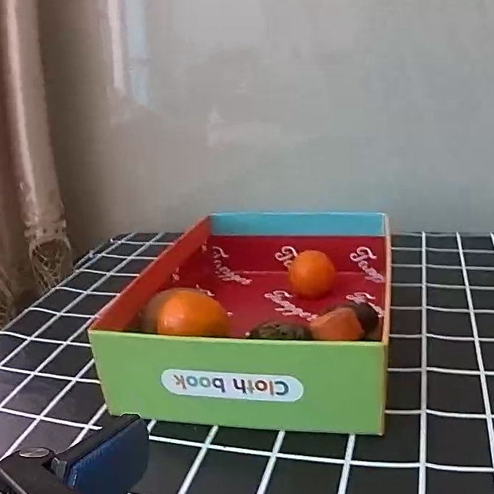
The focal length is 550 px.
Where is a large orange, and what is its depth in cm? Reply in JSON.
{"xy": [192, 314], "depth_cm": 30.7}
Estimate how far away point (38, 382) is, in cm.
34.7
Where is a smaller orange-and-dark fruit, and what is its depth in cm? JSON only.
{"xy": [346, 323], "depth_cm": 36.0}
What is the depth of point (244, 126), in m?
0.647
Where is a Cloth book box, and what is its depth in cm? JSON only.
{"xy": [243, 387], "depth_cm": 28.8}
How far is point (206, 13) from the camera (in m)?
0.597
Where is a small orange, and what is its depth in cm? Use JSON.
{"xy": [312, 272], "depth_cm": 45.0}
